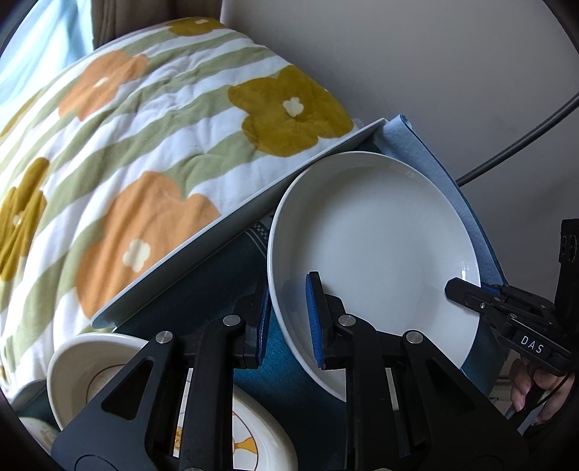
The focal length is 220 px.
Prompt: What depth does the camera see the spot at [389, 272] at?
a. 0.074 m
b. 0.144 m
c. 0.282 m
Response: b.

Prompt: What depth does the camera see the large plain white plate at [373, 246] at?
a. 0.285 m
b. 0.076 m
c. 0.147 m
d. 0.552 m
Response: c.

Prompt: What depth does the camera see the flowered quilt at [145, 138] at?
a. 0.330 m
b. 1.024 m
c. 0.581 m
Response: a.

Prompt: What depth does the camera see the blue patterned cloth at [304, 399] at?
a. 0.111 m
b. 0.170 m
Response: a.

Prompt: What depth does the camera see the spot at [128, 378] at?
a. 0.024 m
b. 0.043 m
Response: b.

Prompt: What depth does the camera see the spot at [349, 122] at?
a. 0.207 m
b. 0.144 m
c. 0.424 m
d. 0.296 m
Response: c.

